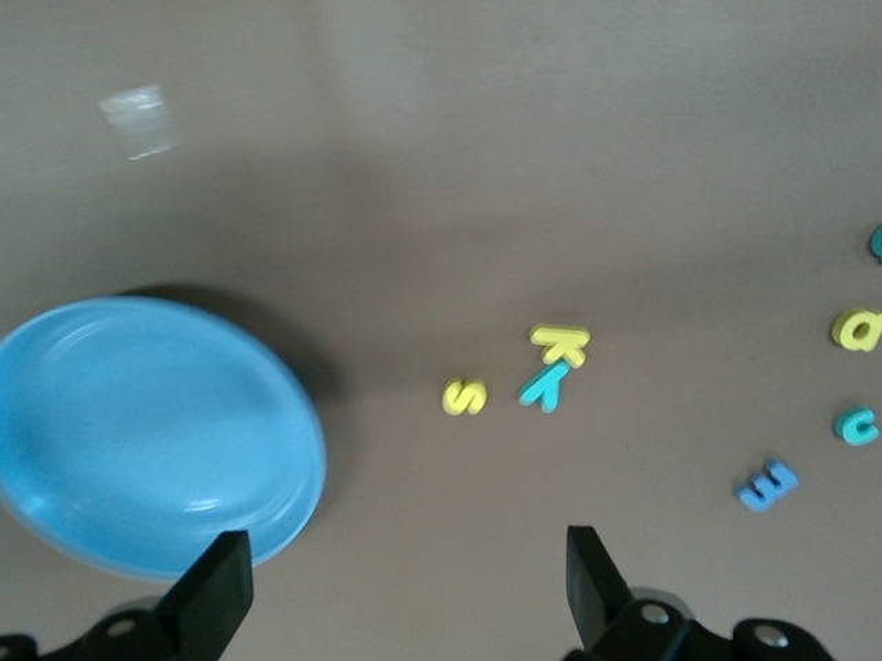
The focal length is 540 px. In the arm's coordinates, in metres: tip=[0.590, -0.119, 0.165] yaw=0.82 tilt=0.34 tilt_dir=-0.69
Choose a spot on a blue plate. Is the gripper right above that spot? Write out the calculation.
Blue plate: pixel (157, 433)
Where the gripper would land: (420, 325)
Gap right in the picture ≈ -0.166 m
Gap up in the picture ≈ -0.064 m
Picture right, in the arm's axes = (cos(yaw), sin(yaw)) = (cos(0.82), sin(0.82)) = (0.682, 0.731)
Picture up, in the arm's axes = (-sin(yaw), cos(yaw)) = (-0.731, 0.682)
Move = gap right × picture right + gap up × picture up = -0.166 × (0.682, 0.731) + (-0.064) × (-0.731, 0.682) = (-0.066, -0.165) m
New position = tip + move = (0.590, -0.119) + (-0.066, -0.165) = (0.524, -0.284) m
Distance to move = √((-0.066)² + (-0.165)²) = 0.178 m
Lined up (within 0.02 m)? 0.178 ≥ 0.02, so no
